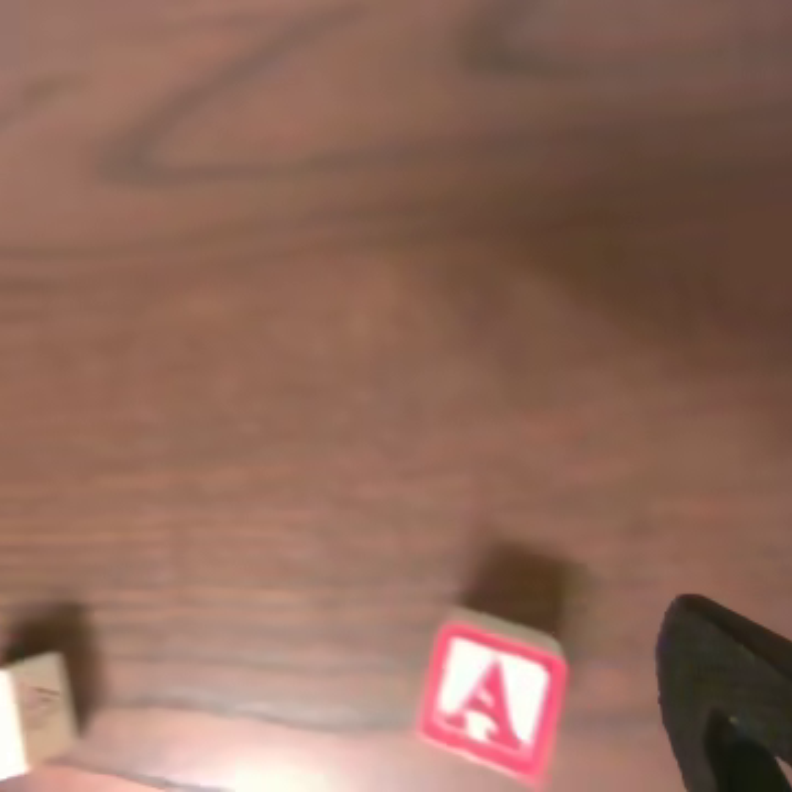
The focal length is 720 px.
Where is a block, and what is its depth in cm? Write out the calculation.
Position in the image: (498, 672)
Endpoints: (428, 675), (556, 714)
Span in pixels = √((556 - 428)² + (714 - 675)²) = 134 px
True span ≈ 3.1 cm
Depth = focal length × true span / span in pixels = 720 × 3.1 / 134 = 16.7 cm
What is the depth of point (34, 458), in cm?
25.8
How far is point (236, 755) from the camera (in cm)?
22.1
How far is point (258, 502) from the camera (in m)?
0.231
